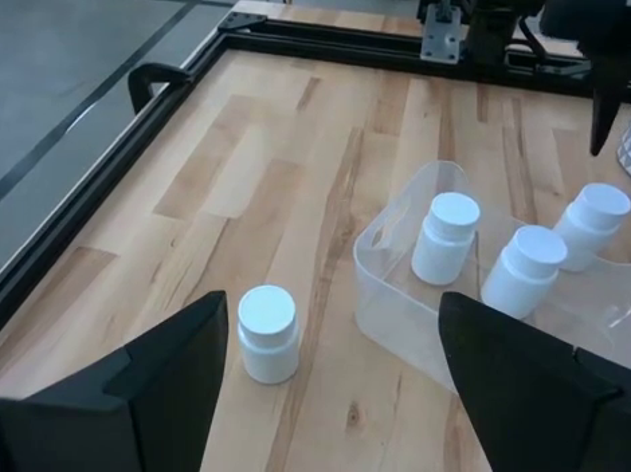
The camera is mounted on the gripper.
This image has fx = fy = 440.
Operator: Give your best guess for how wide the bottle at (446, 236) is. I need it in cm. Just the number.
Robot: 3.9
